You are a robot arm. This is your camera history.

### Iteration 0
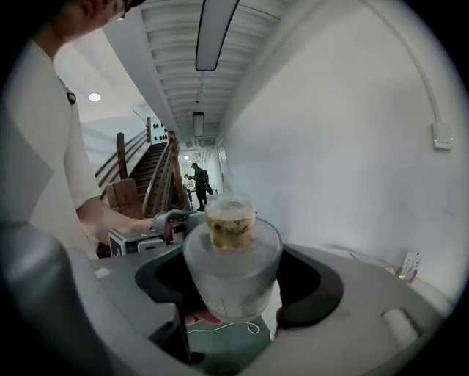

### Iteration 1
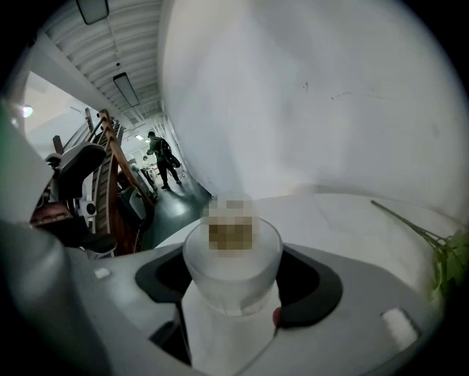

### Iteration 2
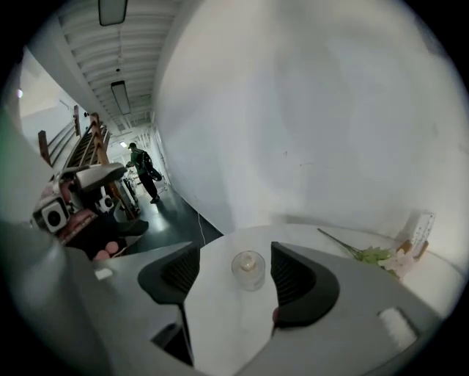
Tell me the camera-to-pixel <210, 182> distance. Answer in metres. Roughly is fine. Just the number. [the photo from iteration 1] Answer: 1.6
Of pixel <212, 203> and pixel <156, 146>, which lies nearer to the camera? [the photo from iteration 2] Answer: pixel <212, 203>
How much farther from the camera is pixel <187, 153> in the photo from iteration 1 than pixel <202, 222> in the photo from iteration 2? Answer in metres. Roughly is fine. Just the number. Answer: 0.4
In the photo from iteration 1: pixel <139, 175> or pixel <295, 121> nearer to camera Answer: pixel <295, 121>
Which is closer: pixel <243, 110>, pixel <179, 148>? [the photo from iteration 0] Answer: pixel <243, 110>
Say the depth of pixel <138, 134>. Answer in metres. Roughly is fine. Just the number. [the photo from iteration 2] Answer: 3.6
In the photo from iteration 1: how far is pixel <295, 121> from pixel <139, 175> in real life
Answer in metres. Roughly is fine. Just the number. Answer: 3.3
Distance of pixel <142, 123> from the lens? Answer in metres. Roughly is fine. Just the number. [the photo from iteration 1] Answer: 3.2
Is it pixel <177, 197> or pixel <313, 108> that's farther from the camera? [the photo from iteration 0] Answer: pixel <177, 197>
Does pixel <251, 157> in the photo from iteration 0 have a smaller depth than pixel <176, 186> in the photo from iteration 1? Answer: Yes.
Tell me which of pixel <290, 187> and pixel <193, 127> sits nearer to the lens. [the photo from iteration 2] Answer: pixel <290, 187>
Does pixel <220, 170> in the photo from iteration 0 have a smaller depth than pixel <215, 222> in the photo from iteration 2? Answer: No.
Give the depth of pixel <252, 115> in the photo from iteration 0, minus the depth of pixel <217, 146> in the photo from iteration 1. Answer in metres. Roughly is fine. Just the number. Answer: 0.5
